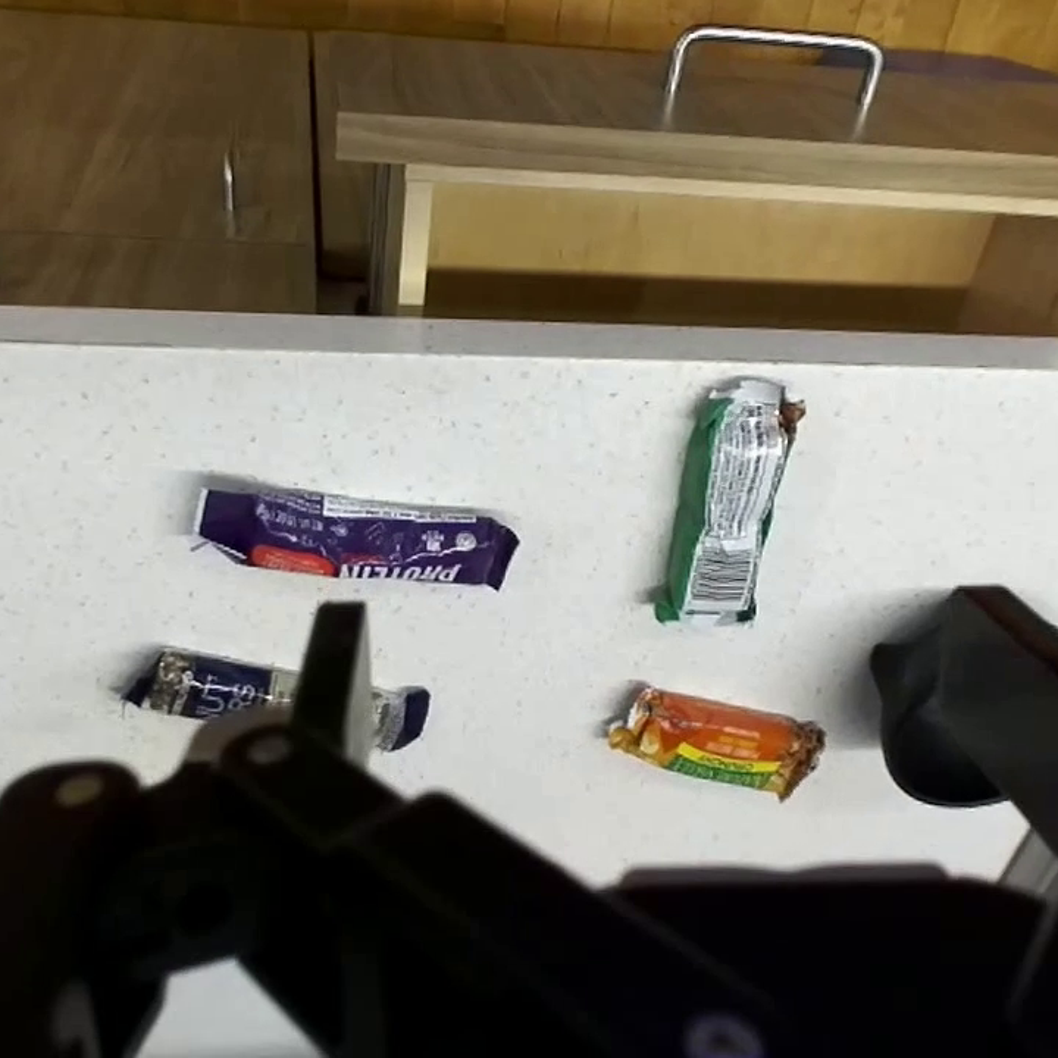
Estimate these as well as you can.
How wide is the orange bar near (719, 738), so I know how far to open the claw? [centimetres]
About 4.4 cm
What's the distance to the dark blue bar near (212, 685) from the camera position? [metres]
About 0.536 m
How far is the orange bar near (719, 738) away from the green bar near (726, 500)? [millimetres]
About 168 mm
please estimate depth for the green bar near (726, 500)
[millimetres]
About 494 mm
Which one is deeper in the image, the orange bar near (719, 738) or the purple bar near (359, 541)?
The orange bar
